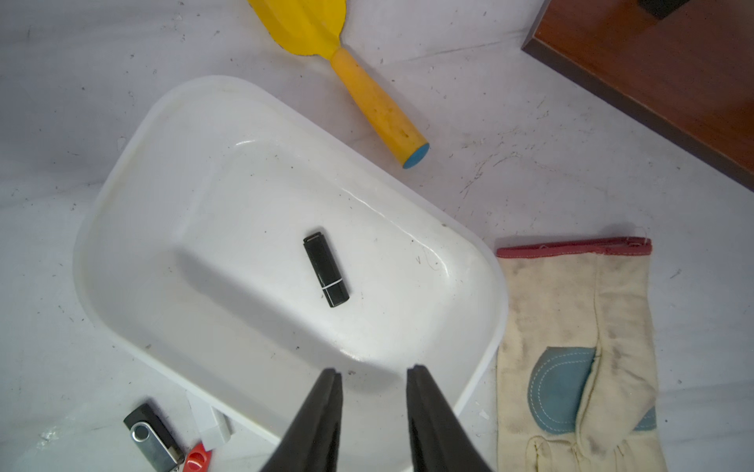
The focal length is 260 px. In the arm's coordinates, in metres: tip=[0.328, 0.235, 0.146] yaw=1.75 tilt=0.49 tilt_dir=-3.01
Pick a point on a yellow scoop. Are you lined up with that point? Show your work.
Yellow scoop: at (304, 23)
Going straight down, the gripper lands at: (370, 301)
Gap right in the image ≈ -0.055 m
Gap up in the image ≈ 0.208 m
Image right, in the arm's axes = (cos(yaw), sin(yaw)) = (cos(1.75), sin(1.75)) = (-0.178, 0.984)
Image up, in the arm's axes = (-sin(yaw), cos(yaw)) = (-0.984, -0.178)
Move = gap right * image right + gap up * image up = -0.055 * (-0.178, 0.984) + 0.208 * (-0.984, -0.178) = (-0.195, -0.091) m
Target = tip + move = (0.328, 0.235) + (-0.195, -0.091) = (0.133, 0.144) m
Distance to move = sqrt((-0.195)^2 + (-0.091)^2) = 0.215 m
Lined up (within 0.02 m)? 0.215 >= 0.02, so no
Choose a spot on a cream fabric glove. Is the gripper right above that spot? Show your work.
Cream fabric glove: at (577, 367)
Going straight down, the gripper lands at: (370, 301)
Gap right in the image ≈ 0.175 m
Gap up in the image ≈ -0.051 m
Image right, in the arm's axes = (cos(yaw), sin(yaw)) = (cos(1.75), sin(1.75)) = (-0.178, 0.984)
Image up, in the arm's axes = (-sin(yaw), cos(yaw)) = (-0.984, -0.178)
Move = gap right * image right + gap up * image up = 0.175 * (-0.178, 0.984) + (-0.051) * (-0.984, -0.178) = (0.019, 0.181) m
Target = tip + move = (0.328, 0.235) + (0.019, 0.181) = (0.347, 0.416) m
Distance to move = sqrt(0.019^2 + 0.181^2) = 0.182 m
Lined up (within 0.02 m)? 0.182 >= 0.02, so no
